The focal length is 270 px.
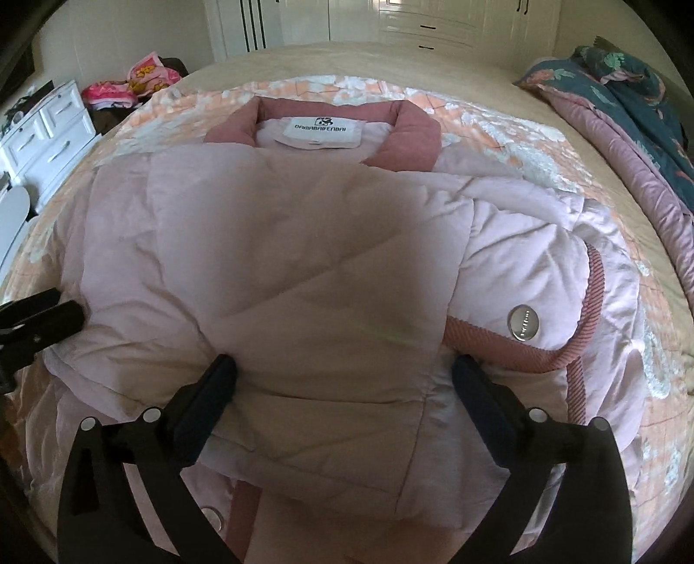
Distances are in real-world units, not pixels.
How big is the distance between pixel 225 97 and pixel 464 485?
562mm

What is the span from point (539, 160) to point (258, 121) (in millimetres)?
363

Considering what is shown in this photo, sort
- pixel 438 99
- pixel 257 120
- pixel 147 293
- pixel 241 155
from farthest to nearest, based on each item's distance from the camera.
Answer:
pixel 438 99 > pixel 257 120 > pixel 241 155 > pixel 147 293

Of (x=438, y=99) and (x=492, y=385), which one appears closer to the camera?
(x=492, y=385)

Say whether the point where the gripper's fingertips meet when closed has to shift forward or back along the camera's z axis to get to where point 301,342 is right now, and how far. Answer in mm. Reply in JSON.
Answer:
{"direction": "back", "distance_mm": 33}

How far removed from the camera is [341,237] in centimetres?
11.0

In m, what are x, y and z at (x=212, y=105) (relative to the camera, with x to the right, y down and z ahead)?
(-0.241, -0.325, 0.355)

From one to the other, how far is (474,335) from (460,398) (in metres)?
0.026

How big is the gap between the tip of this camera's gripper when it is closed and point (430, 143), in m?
0.180

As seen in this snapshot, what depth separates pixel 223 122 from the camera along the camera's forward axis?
225 mm

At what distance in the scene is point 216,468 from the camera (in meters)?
0.079

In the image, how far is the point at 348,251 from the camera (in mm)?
108

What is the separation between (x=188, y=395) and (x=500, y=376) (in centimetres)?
11.9

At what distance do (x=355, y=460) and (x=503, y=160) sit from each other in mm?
329

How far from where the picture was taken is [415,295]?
101mm

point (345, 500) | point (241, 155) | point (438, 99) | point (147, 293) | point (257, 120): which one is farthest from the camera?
point (438, 99)

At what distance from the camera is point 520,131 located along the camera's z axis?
12.51 inches

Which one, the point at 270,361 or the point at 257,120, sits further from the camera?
the point at 257,120

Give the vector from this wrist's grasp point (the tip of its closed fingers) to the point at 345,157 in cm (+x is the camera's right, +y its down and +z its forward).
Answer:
(-0.1, -14.6, 8.1)

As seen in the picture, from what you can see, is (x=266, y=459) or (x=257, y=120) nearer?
(x=266, y=459)

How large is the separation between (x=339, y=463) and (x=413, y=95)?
0.452 m

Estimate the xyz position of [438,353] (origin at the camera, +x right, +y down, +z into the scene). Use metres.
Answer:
(0.037, 0.027, 0.098)

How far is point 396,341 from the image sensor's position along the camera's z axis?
9.8cm

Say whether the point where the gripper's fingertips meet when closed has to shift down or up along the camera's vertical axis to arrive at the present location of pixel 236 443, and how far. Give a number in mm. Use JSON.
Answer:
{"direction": "down", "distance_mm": 26}

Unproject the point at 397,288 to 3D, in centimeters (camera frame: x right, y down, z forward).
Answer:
(2.0, 0.1, 10.2)

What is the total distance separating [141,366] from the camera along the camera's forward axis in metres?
0.088

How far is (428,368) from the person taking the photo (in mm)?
95
